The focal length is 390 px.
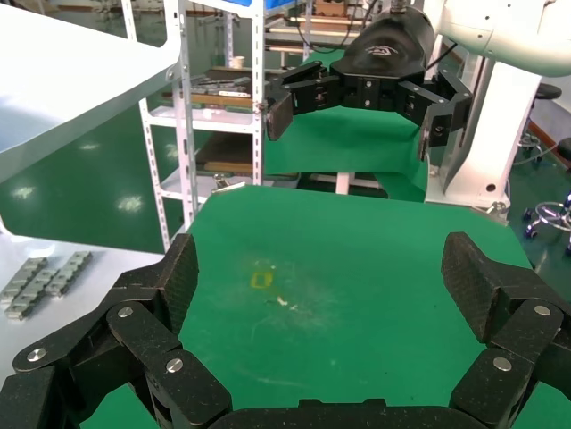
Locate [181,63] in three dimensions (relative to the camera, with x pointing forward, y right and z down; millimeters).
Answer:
(554, -147, -213)

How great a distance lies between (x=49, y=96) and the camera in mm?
443

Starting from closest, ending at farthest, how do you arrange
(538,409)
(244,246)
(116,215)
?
1. (538,409)
2. (244,246)
3. (116,215)

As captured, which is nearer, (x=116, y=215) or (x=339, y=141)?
(x=339, y=141)

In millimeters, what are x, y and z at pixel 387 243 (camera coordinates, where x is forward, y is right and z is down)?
(695, 184, 52)

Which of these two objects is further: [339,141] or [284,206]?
[339,141]

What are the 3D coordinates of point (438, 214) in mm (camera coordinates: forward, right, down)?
(781, 311, 1)

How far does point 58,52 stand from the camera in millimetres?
523

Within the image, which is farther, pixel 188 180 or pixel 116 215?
pixel 116 215

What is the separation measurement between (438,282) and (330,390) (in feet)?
0.89

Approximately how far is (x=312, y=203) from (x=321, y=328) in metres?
0.32

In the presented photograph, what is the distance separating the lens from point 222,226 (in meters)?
0.71

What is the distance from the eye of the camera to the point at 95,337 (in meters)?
0.10

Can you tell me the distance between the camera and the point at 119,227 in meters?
2.16

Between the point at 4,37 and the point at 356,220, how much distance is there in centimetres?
61.6

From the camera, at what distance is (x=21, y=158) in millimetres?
334

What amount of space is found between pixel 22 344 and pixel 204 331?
0.33 meters

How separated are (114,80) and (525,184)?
122.41 inches

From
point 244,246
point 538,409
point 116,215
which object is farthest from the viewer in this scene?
point 116,215

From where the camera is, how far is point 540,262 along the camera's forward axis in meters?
2.14

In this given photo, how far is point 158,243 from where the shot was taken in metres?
2.08

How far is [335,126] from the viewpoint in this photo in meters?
1.42

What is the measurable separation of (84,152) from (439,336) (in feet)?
9.79
